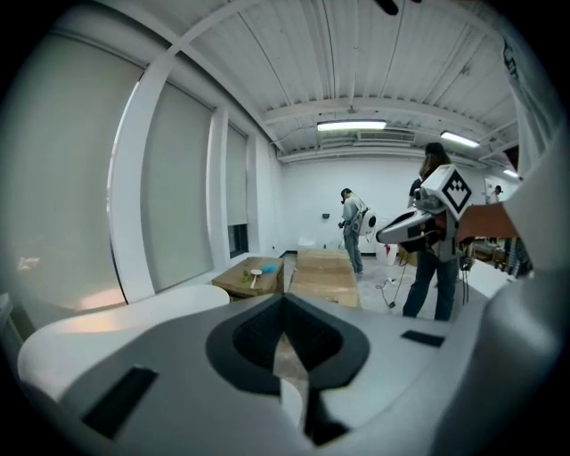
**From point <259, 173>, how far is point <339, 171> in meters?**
about 2.02 m

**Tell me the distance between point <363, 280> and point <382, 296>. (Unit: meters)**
about 0.50 m

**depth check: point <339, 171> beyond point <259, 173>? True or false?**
true

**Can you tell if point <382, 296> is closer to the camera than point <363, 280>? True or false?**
true

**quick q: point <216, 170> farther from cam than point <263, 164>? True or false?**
false

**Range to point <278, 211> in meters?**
about 3.06 m

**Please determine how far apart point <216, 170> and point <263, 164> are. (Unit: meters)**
about 1.16 m

